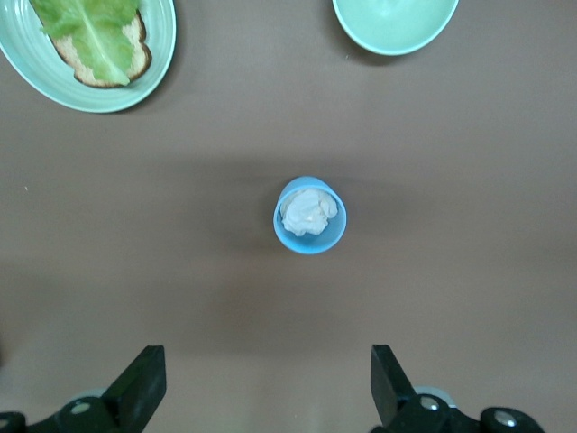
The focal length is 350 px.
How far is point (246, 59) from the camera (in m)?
0.417
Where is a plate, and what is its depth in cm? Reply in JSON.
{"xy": [27, 47], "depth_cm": 39.3}
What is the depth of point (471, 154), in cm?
46.1
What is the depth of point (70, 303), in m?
0.516
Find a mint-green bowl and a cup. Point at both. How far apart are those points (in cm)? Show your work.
Mint-green bowl: at (389, 27), depth ≈ 39.7 cm
Cup: at (307, 244), depth ≈ 41.1 cm
Difference across the image ≈ 26.6 cm
Depth difference = 41.1 - 39.7 = 1.4 cm
Straight-line distance = √(difference across the image² + depth difference²) = √(26.6² + 1.4²) = 26.6 cm
